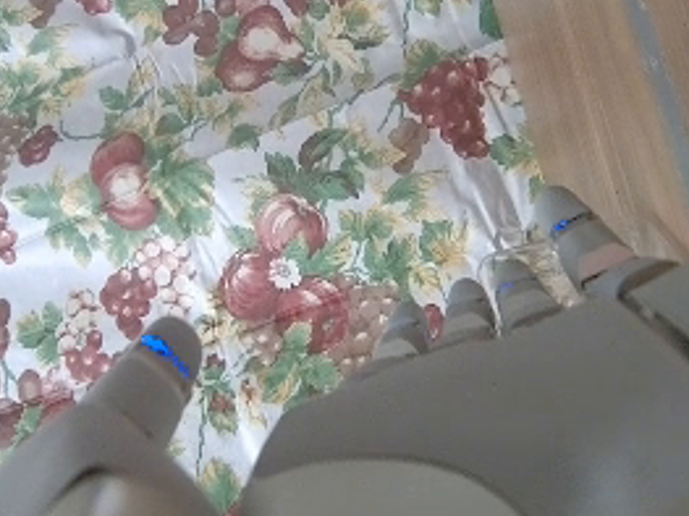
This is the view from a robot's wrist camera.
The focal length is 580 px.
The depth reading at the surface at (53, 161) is 55 centimetres.
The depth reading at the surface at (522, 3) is 42 centimetres.
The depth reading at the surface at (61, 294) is 57 centimetres.
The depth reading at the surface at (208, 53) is 56 centimetres.
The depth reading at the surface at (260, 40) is 55 centimetres.
